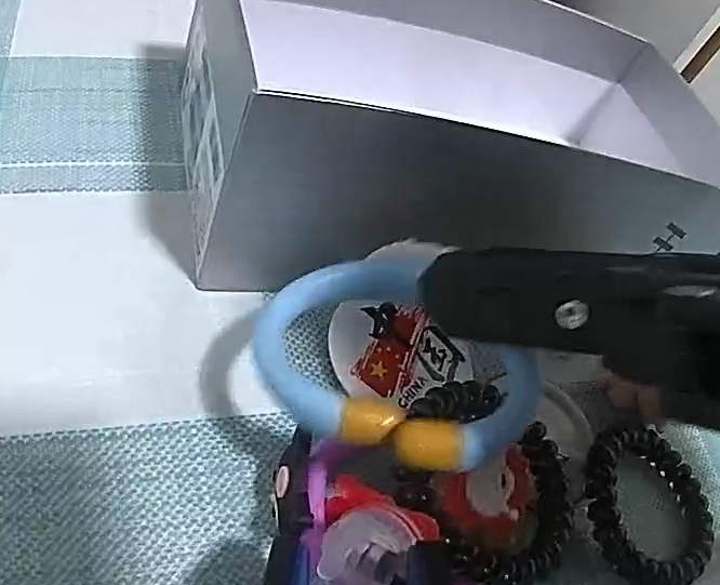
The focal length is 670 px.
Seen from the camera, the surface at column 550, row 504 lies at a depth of 146 mm.
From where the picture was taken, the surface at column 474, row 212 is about 172 mm away.
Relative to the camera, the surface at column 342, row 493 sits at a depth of 125 mm.
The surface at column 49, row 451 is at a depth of 130 mm.
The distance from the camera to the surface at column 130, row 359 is 151 mm.
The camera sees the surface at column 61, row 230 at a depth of 167 mm.
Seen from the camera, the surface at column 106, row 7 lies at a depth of 241 mm.
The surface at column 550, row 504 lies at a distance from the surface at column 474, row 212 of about 76 mm.
